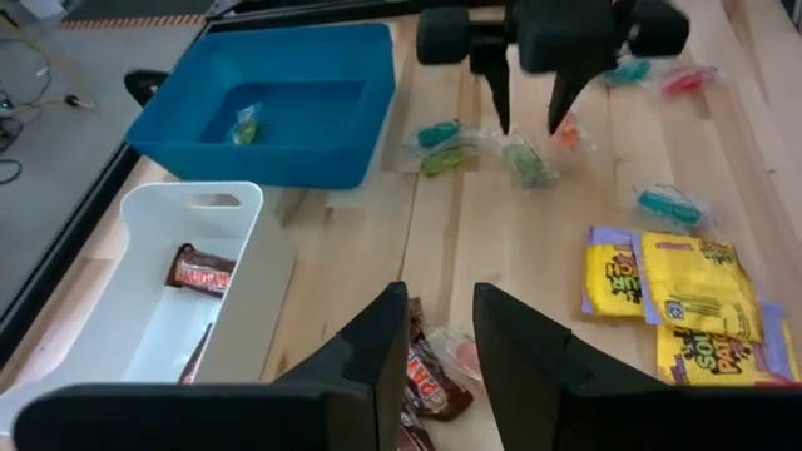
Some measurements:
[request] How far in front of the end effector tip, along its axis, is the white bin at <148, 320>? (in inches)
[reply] roughly 8.4 inches
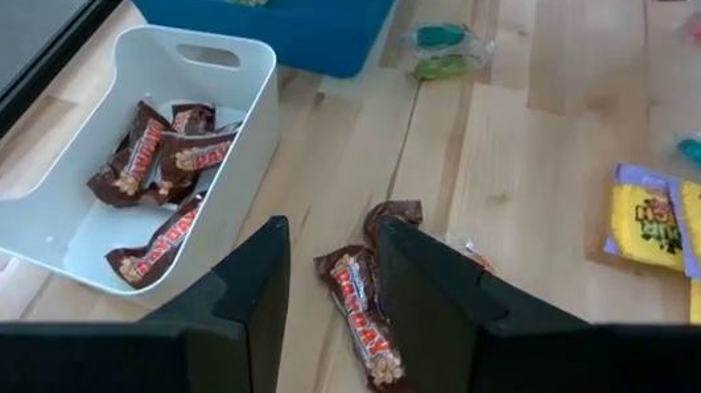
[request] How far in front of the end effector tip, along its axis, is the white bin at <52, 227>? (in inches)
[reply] roughly 6.9 inches
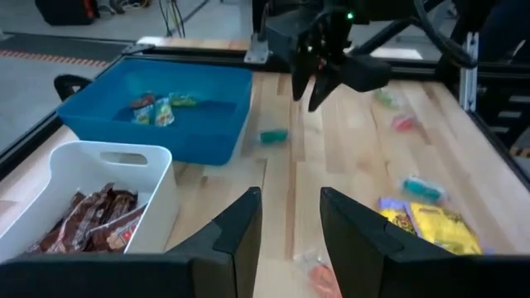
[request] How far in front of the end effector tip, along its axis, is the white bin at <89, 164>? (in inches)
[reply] roughly 7.8 inches
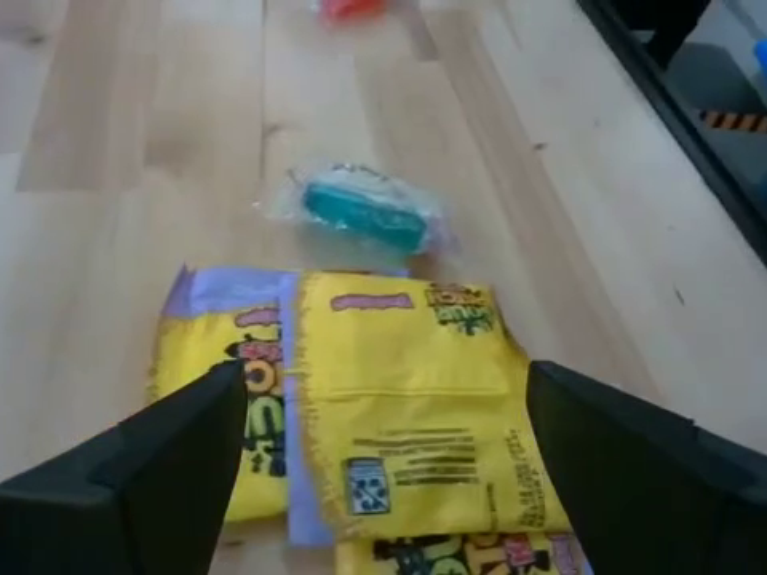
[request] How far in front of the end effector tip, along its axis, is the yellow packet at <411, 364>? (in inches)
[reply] roughly 1.1 inches
